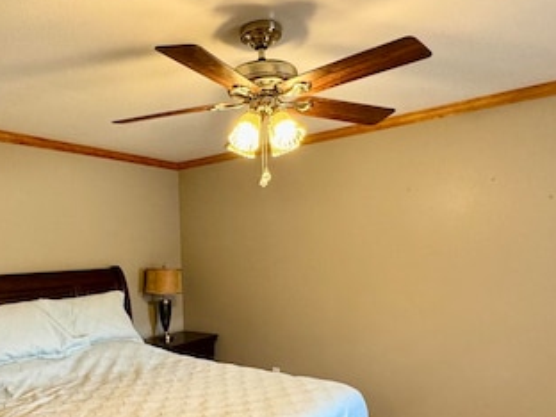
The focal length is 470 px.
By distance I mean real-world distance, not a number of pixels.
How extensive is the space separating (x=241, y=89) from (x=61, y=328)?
6.41ft

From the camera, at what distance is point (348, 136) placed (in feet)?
11.8

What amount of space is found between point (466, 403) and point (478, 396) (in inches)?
3.6

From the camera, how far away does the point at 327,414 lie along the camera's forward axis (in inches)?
81.6

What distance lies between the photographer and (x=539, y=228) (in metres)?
2.95

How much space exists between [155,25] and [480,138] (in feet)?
6.95

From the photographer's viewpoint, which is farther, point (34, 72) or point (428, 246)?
point (428, 246)

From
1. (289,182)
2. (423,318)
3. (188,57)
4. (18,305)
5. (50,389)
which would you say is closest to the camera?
(188,57)

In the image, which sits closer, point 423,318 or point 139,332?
point 423,318

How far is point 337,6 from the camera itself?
188cm

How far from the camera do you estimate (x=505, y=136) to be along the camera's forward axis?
3096 millimetres

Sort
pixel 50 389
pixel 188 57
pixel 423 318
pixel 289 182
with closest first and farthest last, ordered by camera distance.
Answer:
1. pixel 188 57
2. pixel 50 389
3. pixel 423 318
4. pixel 289 182

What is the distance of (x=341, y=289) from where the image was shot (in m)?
3.56

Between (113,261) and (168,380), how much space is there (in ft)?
5.35

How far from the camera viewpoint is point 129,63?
7.20ft

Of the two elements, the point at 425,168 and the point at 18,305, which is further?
the point at 425,168

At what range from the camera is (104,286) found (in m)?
3.52

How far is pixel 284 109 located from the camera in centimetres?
211

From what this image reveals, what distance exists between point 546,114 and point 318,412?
6.95ft

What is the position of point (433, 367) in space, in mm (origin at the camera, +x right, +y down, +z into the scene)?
(1015, 1085, 3189)

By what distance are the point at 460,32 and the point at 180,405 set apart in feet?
6.61

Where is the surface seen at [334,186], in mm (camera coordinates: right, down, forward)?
(378, -131, 3645)

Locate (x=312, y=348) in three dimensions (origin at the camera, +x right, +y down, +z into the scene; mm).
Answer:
(256, 1121, 3654)
